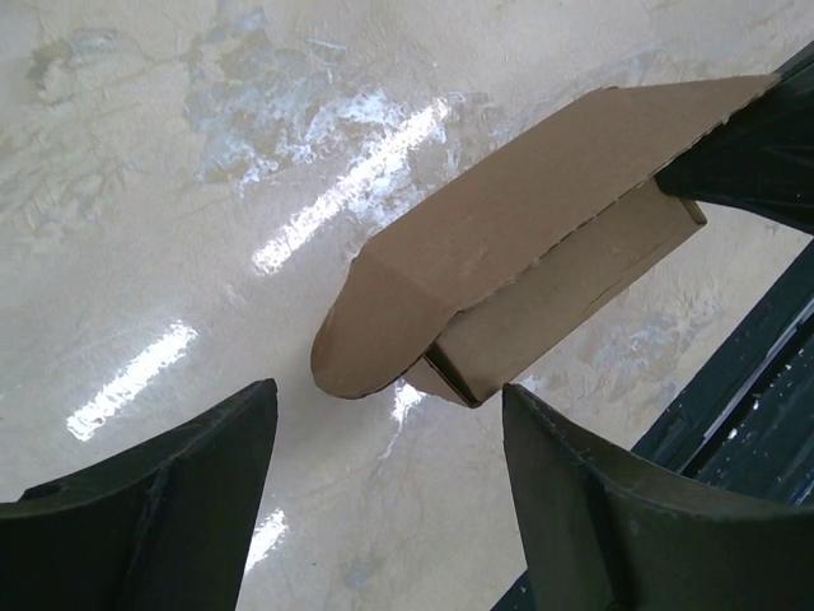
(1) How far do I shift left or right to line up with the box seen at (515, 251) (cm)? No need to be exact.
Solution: Right 3 cm.
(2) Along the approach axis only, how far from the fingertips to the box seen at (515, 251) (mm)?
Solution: Around 9 mm.
